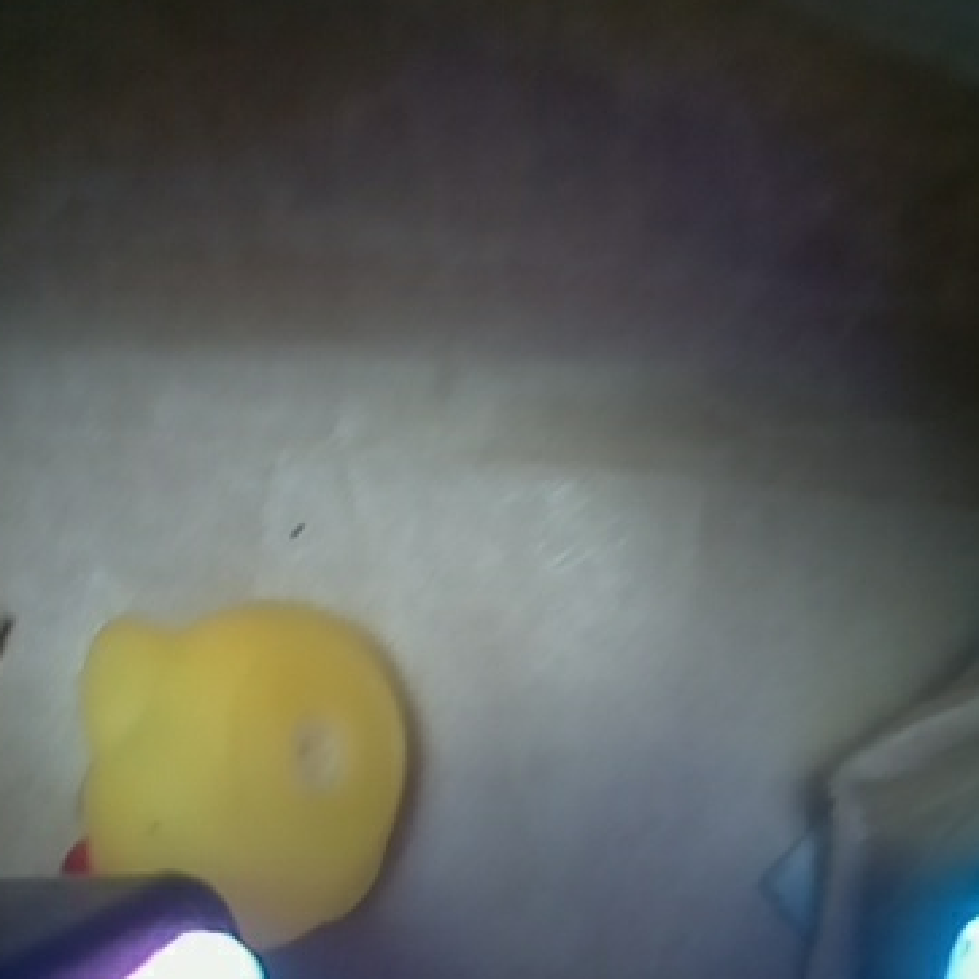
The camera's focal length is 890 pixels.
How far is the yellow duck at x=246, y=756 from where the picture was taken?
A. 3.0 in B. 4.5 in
A.
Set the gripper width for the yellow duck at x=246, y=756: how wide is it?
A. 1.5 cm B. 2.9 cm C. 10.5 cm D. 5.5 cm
B.
